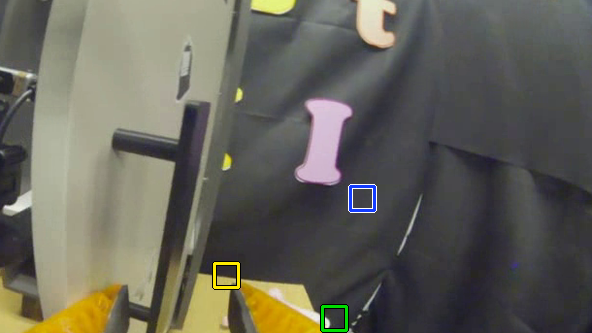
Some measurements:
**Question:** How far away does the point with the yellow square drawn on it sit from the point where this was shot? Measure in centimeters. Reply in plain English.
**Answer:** About 108.3cm from the camera.

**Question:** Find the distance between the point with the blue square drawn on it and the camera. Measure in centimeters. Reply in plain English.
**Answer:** Roughly 112.3cm.

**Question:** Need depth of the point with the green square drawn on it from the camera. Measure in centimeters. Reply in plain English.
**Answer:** The depth is 125.0cm.

